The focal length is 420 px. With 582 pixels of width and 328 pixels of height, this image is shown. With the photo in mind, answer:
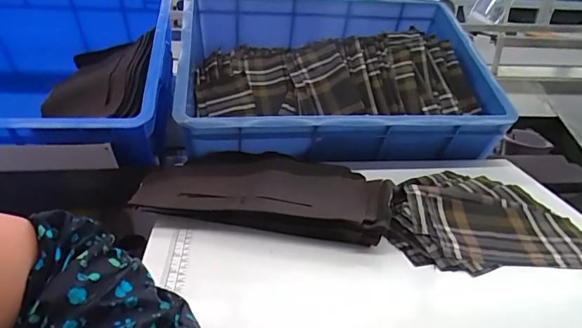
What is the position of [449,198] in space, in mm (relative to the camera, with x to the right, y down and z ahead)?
(195, 42, 512)

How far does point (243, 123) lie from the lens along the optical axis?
58.2cm

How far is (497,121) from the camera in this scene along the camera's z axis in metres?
0.638

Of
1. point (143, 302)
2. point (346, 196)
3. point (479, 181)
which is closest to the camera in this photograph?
point (143, 302)

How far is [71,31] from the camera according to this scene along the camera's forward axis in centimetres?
76.5

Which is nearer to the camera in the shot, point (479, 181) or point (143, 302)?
point (143, 302)

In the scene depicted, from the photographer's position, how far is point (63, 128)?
550 mm

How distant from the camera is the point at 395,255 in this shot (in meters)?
0.444

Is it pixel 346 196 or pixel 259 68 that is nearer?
pixel 346 196

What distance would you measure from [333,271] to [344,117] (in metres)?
0.253

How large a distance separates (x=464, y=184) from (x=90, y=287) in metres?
0.448

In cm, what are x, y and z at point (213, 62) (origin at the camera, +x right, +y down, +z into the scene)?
(-13.3, -17.4, 71.5)

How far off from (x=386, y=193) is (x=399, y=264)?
0.095m

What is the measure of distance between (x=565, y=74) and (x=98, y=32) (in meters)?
1.109

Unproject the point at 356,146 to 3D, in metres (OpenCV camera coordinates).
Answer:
(0.100, -0.026, 0.640)

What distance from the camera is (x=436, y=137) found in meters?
0.654

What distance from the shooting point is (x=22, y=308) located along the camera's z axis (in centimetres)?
27.4

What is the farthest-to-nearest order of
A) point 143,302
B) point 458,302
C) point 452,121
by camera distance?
1. point 452,121
2. point 458,302
3. point 143,302

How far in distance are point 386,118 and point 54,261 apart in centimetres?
46.8

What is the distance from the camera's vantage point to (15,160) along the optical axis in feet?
1.869

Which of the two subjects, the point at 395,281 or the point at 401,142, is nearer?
the point at 395,281

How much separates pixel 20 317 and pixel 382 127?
491 mm

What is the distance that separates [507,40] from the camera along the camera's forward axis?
1037 millimetres
